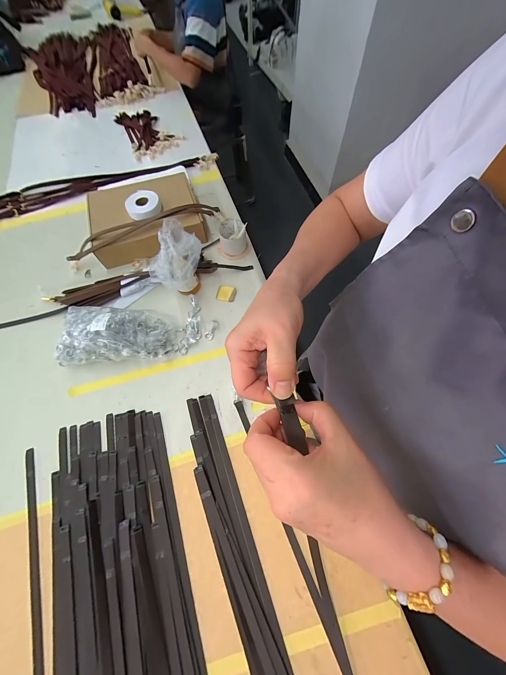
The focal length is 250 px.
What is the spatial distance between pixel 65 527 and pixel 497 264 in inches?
29.77

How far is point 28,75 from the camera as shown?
142.8 cm

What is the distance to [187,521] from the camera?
50.2 cm

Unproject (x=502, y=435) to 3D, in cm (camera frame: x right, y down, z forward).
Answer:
(16.0, 6.3, 16.2)

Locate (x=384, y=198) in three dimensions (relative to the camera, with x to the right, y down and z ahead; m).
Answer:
(0.143, -0.151, 0.275)

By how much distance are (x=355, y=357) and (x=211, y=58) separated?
1.734 m

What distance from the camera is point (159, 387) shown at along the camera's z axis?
0.625m

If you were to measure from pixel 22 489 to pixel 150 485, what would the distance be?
0.283 meters

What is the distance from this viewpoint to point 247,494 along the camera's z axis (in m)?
0.529

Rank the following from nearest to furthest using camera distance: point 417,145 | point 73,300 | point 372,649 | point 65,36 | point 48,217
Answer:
1. point 417,145
2. point 372,649
3. point 73,300
4. point 48,217
5. point 65,36

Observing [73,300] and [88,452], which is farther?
[73,300]

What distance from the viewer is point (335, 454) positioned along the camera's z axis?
0.602 feet

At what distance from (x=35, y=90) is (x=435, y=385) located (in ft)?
7.687

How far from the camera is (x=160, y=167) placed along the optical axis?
1.001m

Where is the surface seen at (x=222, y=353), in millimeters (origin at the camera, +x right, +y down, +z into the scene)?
(-80, 41, 659)

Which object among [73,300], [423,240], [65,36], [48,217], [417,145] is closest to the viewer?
[423,240]

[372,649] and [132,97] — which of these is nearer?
[372,649]

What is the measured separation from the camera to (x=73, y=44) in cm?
146.4

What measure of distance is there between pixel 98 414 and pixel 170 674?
47.7cm

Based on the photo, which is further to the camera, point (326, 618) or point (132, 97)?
point (132, 97)

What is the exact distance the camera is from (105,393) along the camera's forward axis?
24.55 inches

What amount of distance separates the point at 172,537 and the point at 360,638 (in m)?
0.370

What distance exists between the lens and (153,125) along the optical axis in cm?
111.7
